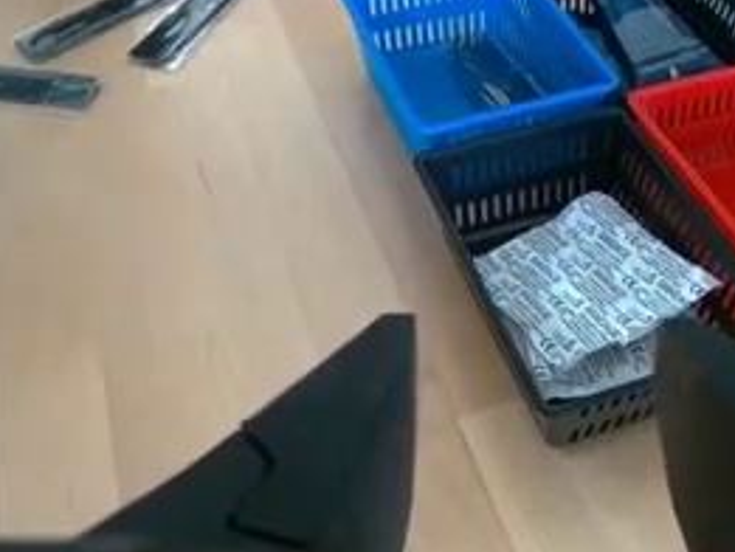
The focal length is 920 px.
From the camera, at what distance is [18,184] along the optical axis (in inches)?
20.37

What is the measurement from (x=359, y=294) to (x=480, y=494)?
12.0cm

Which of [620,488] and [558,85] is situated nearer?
[620,488]

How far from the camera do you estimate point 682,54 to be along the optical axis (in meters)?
0.494

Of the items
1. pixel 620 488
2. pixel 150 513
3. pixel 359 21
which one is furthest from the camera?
pixel 359 21

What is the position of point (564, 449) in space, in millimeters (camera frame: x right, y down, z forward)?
(83, 72, 382)

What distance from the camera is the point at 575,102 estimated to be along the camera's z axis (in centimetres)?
44.1

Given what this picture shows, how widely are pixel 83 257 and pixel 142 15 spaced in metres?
0.223

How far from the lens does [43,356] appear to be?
0.437m

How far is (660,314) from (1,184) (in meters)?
0.358

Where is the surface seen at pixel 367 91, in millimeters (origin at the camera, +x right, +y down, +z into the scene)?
(1, -113, 552)

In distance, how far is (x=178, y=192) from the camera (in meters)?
0.504

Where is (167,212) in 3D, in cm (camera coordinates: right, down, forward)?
(-10.4, -3.4, 49.4)

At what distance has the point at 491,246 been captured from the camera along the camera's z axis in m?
0.458

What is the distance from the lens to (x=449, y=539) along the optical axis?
0.361 m

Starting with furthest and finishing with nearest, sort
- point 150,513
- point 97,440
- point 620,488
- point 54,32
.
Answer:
point 54,32, point 97,440, point 620,488, point 150,513

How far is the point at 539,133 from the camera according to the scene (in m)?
0.440

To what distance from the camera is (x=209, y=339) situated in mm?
436

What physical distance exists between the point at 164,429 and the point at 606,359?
7.46 inches

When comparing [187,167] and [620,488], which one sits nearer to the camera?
[620,488]

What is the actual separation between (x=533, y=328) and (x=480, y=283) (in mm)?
32

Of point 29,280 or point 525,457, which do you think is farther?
point 29,280
